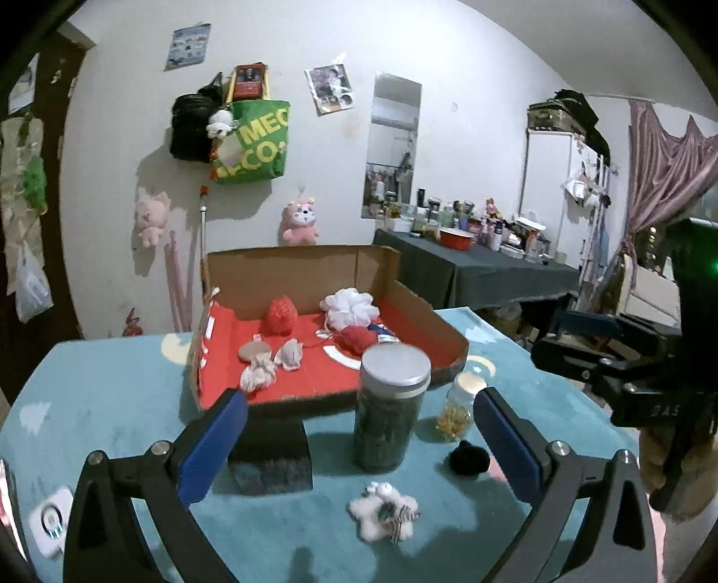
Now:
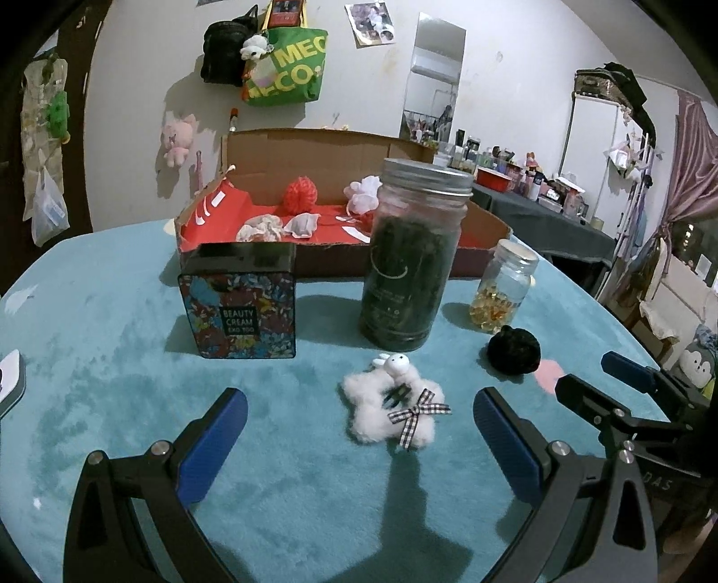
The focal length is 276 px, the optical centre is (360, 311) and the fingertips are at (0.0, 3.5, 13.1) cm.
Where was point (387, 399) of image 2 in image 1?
[380, 514]
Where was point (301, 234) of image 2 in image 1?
[291, 366]
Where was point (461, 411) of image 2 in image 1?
[430, 513]
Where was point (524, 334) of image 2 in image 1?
[476, 450]
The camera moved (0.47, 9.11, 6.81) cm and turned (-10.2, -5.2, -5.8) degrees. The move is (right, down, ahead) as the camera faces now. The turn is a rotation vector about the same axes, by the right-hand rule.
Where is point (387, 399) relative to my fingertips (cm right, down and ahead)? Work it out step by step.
In image 1: (380, 514)
Lens distortion: too large to triangulate
Estimated depth ≈ 14.5 cm
Right of the camera ≈ 1.5 cm
Down from the camera ≈ 4.9 cm
From the fingertips = (right, down, depth) - fingertips = (1.5, 4.9, 14.5) - (0.0, 3.5, 13.1) = (1.5, 1.4, 1.4) cm
Between the fingers? maybe
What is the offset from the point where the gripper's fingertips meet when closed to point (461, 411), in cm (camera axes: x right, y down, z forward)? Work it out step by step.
In image 1: (430, 513)
Lens distortion: too large to triangulate
Estimated depth ≈ 15.4 cm
Right of the camera ≈ 6.3 cm
Down from the camera ≈ 6.2 cm
From the fingertips = (right, down, depth) - fingertips = (6.3, 6.2, 15.4) - (0.0, 3.5, 13.1) = (6.3, 2.7, 2.3) cm
Between the fingers? no
